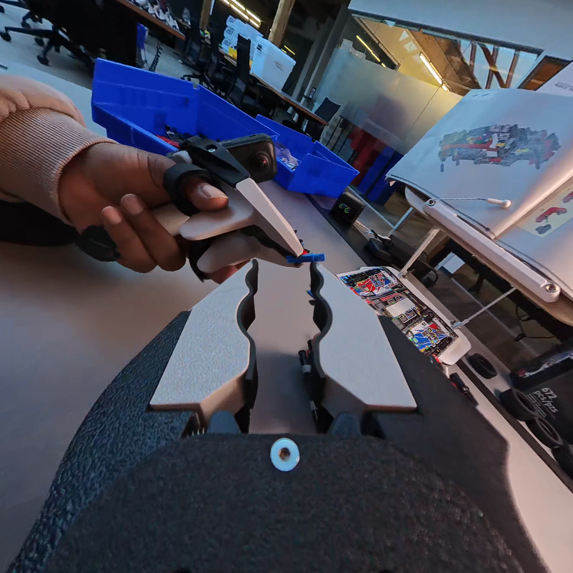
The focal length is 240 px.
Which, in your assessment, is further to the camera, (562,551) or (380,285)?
(380,285)

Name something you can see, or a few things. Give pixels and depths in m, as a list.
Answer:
- blue pin [306, 257]: 0.149 m
- sticker sheet [400, 306]: 0.437 m
- instruction booklet [496, 155]: 0.360 m
- black box [545, 387]: 0.385 m

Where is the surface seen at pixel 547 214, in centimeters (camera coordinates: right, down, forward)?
(34.5, -9.6, 31.9)

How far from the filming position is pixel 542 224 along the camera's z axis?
31.7 cm

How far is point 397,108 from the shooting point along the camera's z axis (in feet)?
13.359

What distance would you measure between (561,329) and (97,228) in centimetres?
184.9

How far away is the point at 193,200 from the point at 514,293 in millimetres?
1818

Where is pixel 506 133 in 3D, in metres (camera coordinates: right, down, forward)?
(0.329, -0.228, 0.359)

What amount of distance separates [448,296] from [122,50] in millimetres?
4118

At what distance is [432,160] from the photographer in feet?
1.365

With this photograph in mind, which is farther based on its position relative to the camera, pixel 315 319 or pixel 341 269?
pixel 341 269

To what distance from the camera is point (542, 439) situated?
347mm

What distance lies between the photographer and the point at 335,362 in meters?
0.074

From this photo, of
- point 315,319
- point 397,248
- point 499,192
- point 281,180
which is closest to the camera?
point 315,319

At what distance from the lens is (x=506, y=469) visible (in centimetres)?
27.7

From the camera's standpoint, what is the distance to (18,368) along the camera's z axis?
14.7 centimetres

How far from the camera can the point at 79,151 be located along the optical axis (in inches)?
6.88

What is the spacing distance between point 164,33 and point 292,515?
323.0 cm
